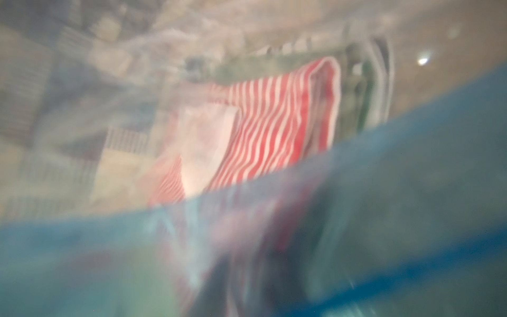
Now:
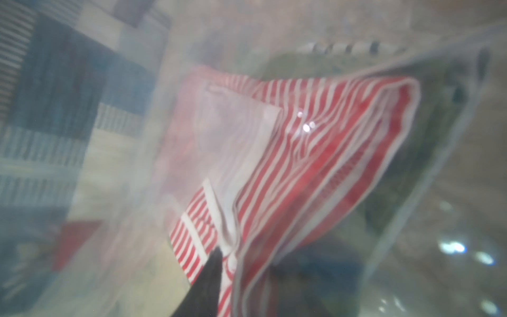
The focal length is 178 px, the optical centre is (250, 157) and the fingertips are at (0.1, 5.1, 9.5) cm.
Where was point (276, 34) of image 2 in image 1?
[242, 45]
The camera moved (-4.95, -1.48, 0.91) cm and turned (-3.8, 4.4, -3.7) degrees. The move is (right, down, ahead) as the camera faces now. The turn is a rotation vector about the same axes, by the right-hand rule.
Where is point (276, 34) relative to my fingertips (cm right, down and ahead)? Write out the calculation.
In image 1: (242, 45)
Lens distortion: small
Corrected for the turn = (242, 45) rotated by (3.8, -4.4, 3.7) degrees = (236, 26)
Parallax in x = 236 − 276 = -40 px
Pixels from centre = 236 − 250 = -14 px
Depth = (focal length × move right − pixels from centre × move ahead) / parallax = (178 × (-4.95) − (-14) × 0.91) / (-40) = (-881.1 − (-12.74)) / (-40) = -868.36 / (-40) = 21.7 cm
Right of the camera ≈ 3.1 cm
Down from the camera ≈ -14.0 cm
Offset = (right, down, depth) − fingertips = (3.1, -14.0, 21.7) − (0.1, 5.1, 9.5) = (3.0, -19.1, 12.2) cm
Would closing now pinch that exact spot? no
